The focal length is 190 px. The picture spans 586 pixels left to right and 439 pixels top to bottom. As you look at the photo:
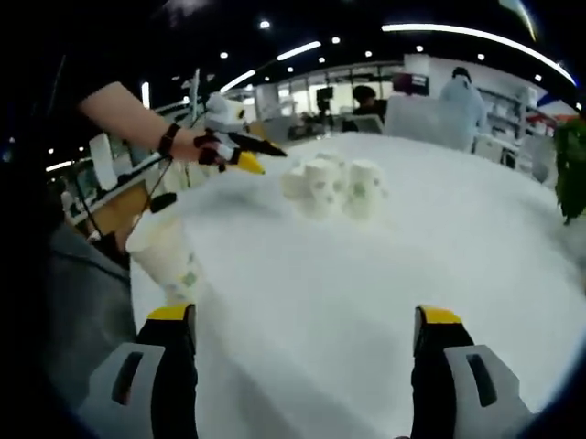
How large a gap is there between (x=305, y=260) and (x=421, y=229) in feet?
0.582

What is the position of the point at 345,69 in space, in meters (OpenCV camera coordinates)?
(1.196, -4.328, 4.098)

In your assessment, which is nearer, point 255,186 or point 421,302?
point 421,302

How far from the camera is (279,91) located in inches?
184.50

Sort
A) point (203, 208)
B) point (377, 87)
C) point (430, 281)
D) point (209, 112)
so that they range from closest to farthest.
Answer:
point (430, 281) < point (209, 112) < point (203, 208) < point (377, 87)

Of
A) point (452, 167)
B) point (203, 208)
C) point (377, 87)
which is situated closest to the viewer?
point (203, 208)

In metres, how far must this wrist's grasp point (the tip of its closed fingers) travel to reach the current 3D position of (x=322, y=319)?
0.049

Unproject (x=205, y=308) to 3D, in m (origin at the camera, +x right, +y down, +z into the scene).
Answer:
(-0.108, 0.095, 0.181)

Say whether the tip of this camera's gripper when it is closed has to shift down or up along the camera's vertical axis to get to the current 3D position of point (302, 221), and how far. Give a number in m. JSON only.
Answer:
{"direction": "up", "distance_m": 0.057}

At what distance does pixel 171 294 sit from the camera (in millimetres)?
169

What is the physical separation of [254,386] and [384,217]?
0.924 feet

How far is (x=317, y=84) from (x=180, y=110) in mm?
4191

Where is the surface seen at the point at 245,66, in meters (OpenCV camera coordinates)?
(-1.532, -4.210, 3.787)

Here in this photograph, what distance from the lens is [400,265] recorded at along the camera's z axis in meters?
0.202

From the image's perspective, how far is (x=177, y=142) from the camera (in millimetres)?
308

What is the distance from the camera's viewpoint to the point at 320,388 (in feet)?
0.351

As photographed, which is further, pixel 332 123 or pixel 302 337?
pixel 332 123

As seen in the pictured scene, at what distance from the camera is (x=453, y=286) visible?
15.8cm

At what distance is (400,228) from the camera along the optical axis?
261mm

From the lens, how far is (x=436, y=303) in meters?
0.150

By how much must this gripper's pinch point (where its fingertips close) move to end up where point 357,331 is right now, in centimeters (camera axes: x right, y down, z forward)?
(3.6, 4.0, 1.9)

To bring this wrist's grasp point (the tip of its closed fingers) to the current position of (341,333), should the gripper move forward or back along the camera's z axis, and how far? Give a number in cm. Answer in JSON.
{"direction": "forward", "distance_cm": 2.0}

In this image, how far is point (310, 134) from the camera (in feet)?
16.560

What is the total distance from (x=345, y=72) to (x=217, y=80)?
3645mm

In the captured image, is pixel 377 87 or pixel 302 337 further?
pixel 377 87

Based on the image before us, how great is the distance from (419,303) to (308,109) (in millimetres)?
5839

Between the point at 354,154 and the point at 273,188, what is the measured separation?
1.154 feet
